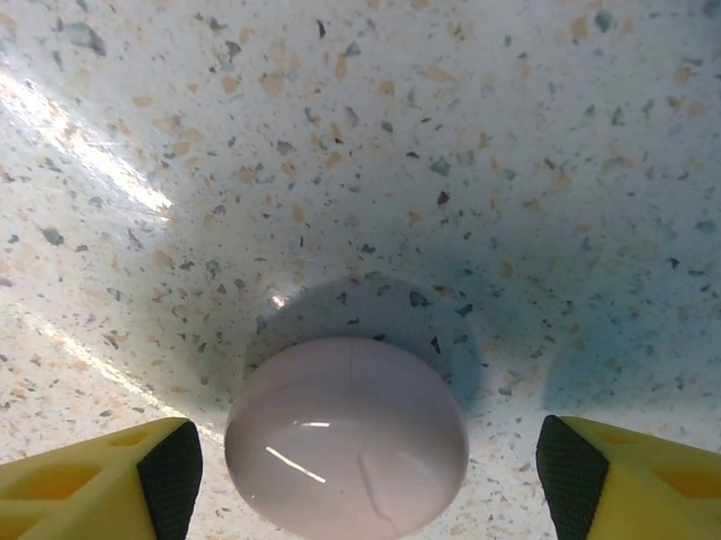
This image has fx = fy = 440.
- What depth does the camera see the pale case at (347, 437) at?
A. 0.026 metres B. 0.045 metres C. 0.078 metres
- C. 0.078 metres
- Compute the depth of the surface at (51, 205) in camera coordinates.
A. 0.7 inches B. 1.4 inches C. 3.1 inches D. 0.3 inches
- C. 3.1 inches
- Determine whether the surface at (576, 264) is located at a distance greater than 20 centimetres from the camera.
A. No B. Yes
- A. No
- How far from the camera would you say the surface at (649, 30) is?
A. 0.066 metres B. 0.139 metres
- A. 0.066 metres
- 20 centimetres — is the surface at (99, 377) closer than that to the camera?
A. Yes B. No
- A. Yes
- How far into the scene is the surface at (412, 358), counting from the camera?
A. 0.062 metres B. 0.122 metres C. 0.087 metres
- C. 0.087 metres
